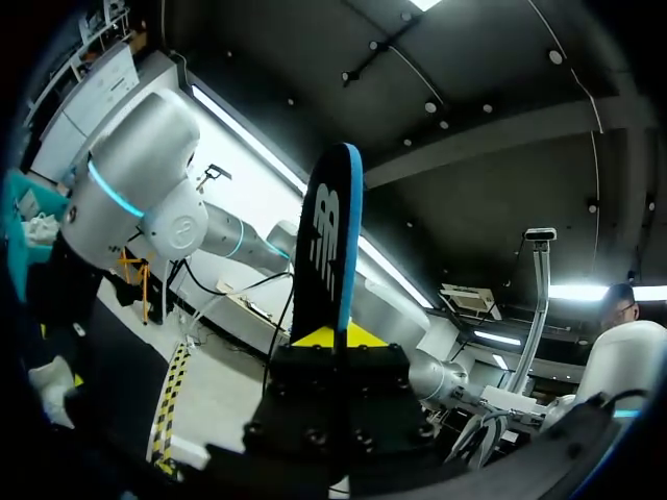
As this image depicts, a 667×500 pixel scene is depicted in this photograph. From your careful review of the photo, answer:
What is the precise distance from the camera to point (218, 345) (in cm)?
235.8

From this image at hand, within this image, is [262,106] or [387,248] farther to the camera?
[387,248]

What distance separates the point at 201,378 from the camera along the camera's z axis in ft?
4.68

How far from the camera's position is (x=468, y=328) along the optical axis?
432.6cm

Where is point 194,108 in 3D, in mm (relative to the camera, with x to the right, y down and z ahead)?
(-2408, -2201, 2489)

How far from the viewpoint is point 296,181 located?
9.630 ft

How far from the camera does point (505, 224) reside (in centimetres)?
233.6

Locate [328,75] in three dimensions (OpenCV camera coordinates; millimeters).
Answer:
(-149, -2015, 2076)

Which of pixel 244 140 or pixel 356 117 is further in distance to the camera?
pixel 244 140

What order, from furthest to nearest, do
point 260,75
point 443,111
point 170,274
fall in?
1. point 260,75
2. point 170,274
3. point 443,111

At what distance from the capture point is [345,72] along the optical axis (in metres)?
1.72

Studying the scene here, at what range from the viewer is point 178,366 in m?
1.32

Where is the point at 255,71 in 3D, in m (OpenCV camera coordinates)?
(-1.302, -2.621, 2.395)

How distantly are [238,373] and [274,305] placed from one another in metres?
1.21

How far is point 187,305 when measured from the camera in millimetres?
2488

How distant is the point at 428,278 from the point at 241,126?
4.19m

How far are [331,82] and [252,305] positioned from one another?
9.879 ft

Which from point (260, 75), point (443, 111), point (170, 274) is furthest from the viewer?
point (260, 75)

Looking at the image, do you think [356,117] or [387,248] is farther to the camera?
[387,248]

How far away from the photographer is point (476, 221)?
8.829 ft

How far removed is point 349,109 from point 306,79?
2.414 ft

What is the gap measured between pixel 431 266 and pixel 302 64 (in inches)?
161.59

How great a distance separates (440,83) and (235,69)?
299.9 centimetres
